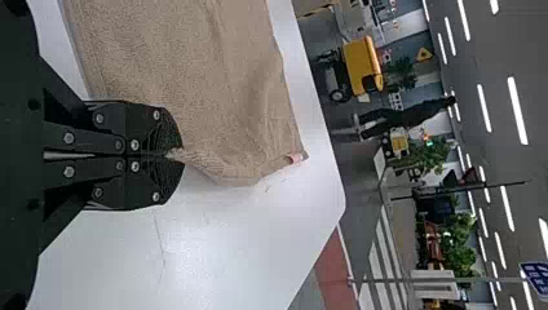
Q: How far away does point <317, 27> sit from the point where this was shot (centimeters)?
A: The depth is 444.2 centimeters.
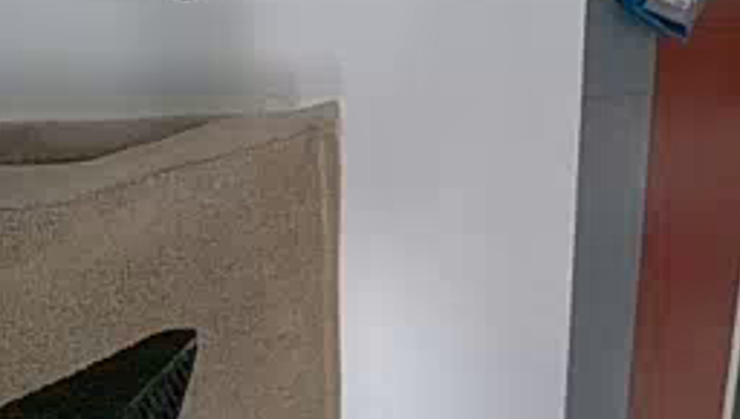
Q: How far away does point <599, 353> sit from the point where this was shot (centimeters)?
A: The depth is 202.8 centimeters.
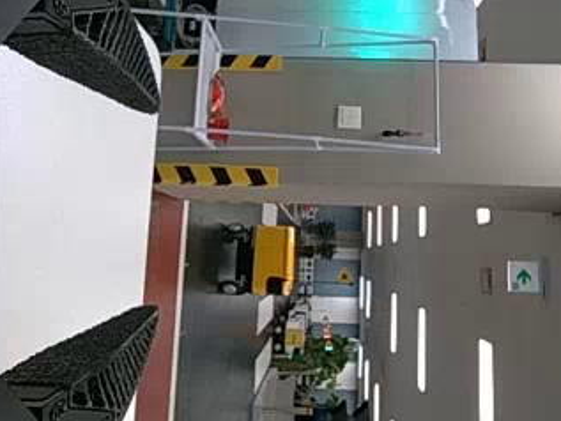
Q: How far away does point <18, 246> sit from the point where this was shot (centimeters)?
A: The depth is 33.5 centimeters.
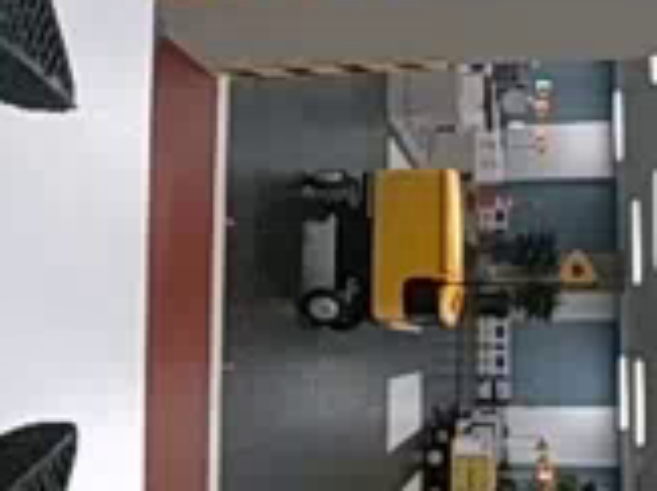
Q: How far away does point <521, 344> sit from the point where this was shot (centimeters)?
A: The depth is 1117.8 centimeters.
